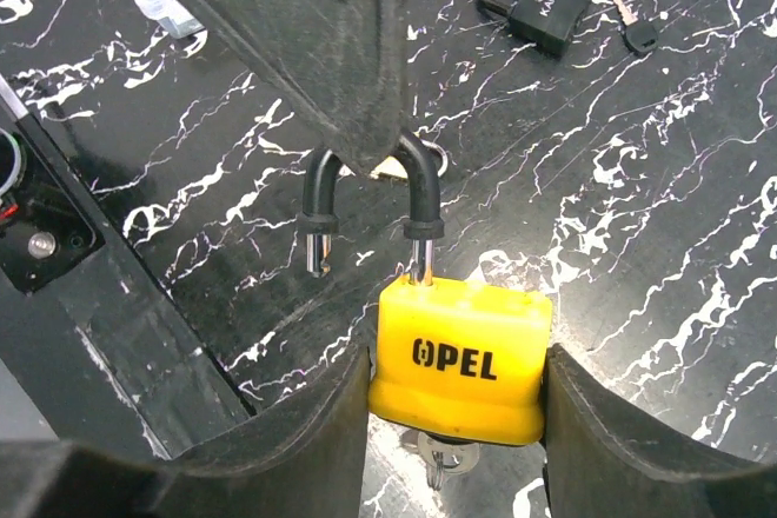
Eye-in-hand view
Could you estimate how far the black shackle seen at (425, 224) is from the camera (cm)? Digits only. Answer: 12.9
Could you estimate how far the yellow padlock seen at (463, 330) is from the camera (cm)? Digits only. Answer: 12.4
Could you estimate how far the key seen at (639, 34) is from the camera (cm)? Digits only. Answer: 41.0
What's the grasp width for the yellow padlock seen at (463, 330) (cm)? Digits only. Answer: 4.1
